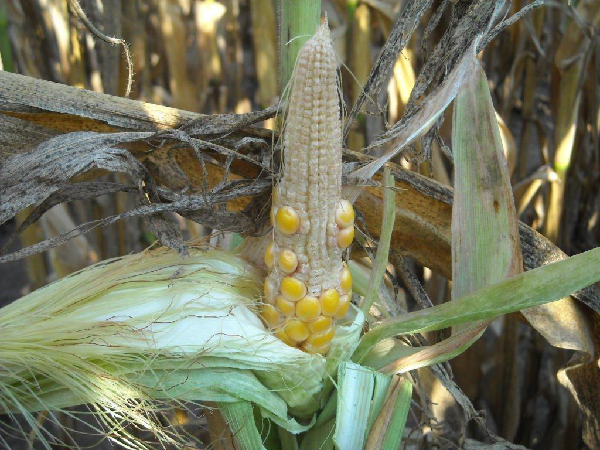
Find the true width of the corn cob. Answer: About 1.3 inches across.
Can you estimate how long the corn cob is? Answer: Roughly 5.2 inches.
